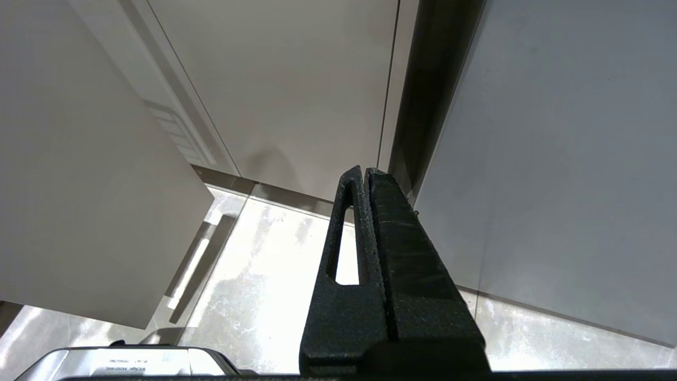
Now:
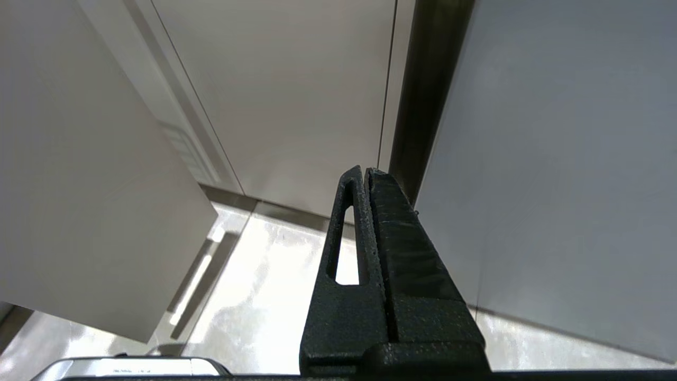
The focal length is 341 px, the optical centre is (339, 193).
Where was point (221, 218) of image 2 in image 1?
[218, 201]
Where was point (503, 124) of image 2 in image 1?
[520, 110]
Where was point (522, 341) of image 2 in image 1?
[523, 325]
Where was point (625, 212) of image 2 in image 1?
[645, 205]
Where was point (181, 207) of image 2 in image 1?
[174, 192]
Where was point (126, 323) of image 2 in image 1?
[122, 311]
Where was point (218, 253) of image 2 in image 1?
[216, 236]
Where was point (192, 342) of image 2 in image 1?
[191, 326]
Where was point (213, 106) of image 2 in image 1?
[205, 85]
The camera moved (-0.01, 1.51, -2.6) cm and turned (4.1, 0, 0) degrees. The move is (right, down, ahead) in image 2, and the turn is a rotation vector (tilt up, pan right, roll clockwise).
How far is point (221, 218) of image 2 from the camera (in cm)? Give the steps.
Match in image 1: (218, 201)
Lens distortion: small
Corrected for the turn = (218, 201) rotated by (-4.1, 0, 0) degrees = (217, 225)
Parallax in y = 225 − 218 = 7 px, too small to triangulate
Estimated depth ≈ 91.3 cm
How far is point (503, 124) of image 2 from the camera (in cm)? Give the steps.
Match in image 1: (520, 110)
Lens distortion: small
Corrected for the turn = (520, 110) rotated by (-4.1, 0, 0) degrees = (517, 135)
Parallax in x = 517 − 503 = 14 px
Pixels from centre = 517 − 339 = 178 px
Depth = (focal length × move right − pixels from centre × move ahead) / parallax = (341 × (-0.01) − 178 × (-2.6)) / 14 = (-3.41 − (-462.8)) / 14 = 459.39 / 14 = 32.8 cm
